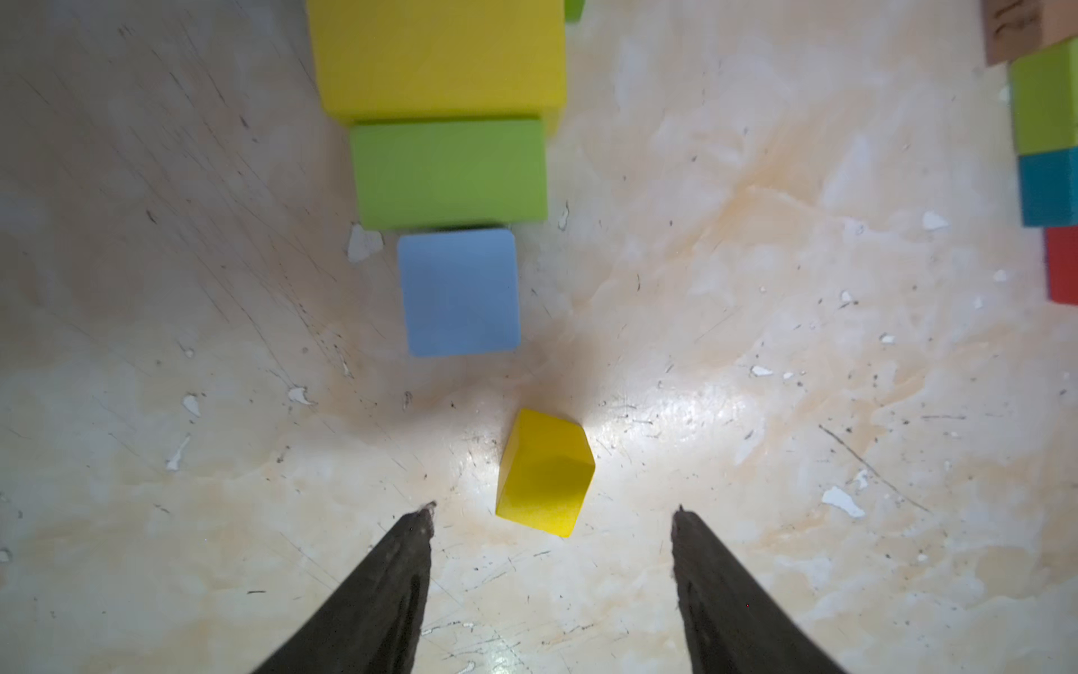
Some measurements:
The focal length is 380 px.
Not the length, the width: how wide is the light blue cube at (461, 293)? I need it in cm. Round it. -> about 3 centimetres
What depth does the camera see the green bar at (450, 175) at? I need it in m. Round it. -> about 0.10 metres
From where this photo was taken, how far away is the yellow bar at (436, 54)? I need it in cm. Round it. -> about 9 centimetres
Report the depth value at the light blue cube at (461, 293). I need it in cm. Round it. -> about 10 centimetres
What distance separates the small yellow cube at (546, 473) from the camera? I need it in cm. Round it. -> about 11 centimetres
